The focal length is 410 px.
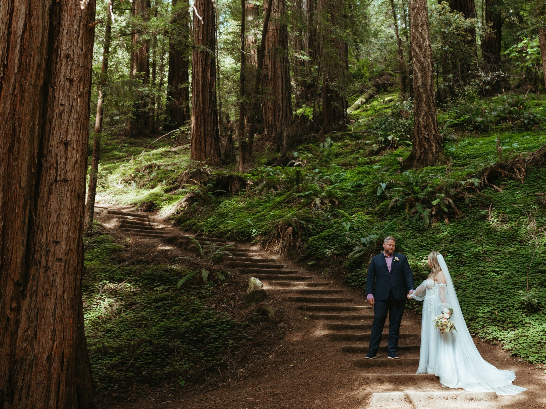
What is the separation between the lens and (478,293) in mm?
7683

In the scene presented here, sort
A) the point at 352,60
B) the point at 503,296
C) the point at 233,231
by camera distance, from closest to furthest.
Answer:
the point at 503,296
the point at 233,231
the point at 352,60

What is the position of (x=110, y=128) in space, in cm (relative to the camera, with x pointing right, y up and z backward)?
(-942, 440, -2353)

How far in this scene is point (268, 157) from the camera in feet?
55.8

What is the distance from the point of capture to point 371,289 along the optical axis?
6093 mm

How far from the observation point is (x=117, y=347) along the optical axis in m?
6.39

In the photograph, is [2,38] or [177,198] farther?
[177,198]

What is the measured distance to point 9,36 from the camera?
3.94m

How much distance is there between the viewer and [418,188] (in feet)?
35.7

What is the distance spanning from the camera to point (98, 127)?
30.4ft

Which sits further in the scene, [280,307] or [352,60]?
[352,60]

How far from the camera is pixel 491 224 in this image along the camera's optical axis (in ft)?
30.5

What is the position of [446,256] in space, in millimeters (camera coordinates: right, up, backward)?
(3749, -1137, -8893)

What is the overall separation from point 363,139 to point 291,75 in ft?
29.5

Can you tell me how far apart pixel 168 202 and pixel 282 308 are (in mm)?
7506

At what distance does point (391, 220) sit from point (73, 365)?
8563 mm

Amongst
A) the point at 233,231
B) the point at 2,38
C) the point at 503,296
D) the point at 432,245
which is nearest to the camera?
the point at 2,38

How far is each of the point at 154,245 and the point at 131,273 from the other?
4.94 feet

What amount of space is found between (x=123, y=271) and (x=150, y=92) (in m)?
8.02

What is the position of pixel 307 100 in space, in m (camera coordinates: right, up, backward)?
(2.10, 6.41, -25.17)

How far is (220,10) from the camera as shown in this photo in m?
21.8

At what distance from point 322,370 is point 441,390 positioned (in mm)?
1620
